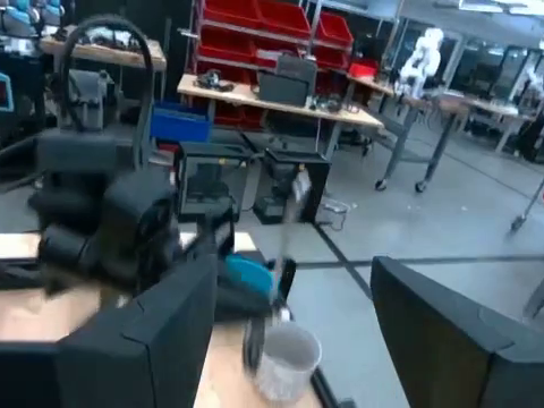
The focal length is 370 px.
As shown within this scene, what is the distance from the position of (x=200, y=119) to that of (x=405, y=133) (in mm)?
1996

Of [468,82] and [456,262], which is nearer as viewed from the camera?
[456,262]

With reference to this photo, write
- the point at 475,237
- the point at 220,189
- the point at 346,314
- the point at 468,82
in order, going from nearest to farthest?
the point at 346,314 < the point at 220,189 < the point at 475,237 < the point at 468,82

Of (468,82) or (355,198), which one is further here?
(468,82)

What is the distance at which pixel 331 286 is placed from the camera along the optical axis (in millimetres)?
2345

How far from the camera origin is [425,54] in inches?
135.72

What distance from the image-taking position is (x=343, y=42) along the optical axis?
4.32 metres

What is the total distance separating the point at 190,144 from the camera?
100.59 inches

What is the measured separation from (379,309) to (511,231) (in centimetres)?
427.4

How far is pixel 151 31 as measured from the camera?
12.055ft

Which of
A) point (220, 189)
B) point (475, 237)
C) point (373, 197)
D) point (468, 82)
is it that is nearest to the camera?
point (220, 189)

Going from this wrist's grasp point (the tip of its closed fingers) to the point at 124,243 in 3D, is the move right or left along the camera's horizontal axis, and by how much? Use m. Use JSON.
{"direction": "left", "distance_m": 0.113}

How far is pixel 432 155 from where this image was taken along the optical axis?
443.2cm

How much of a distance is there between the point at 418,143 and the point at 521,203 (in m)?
1.40

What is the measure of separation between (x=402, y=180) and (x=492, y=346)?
15.139ft

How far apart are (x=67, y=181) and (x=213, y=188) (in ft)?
7.72

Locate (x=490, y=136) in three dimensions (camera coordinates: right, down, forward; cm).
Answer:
(310.7, -96.0, 530.1)

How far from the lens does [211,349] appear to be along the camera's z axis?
2.133 feet

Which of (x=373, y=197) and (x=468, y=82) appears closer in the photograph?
(x=373, y=197)

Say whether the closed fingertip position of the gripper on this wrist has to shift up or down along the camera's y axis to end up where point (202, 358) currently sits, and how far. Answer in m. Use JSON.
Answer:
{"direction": "down", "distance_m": 0.018}

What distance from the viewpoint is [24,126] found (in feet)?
8.25

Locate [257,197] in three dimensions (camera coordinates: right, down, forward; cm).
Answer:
(-11.7, -4.9, 295.4)

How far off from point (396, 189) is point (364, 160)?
83.7 cm

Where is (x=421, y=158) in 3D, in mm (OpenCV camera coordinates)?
(1728, -532, 4311)

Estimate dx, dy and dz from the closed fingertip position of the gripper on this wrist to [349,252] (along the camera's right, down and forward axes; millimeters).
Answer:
(565, 338, 2624)

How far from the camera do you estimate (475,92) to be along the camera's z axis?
177.32 inches

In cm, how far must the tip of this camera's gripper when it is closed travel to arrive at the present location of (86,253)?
22.7
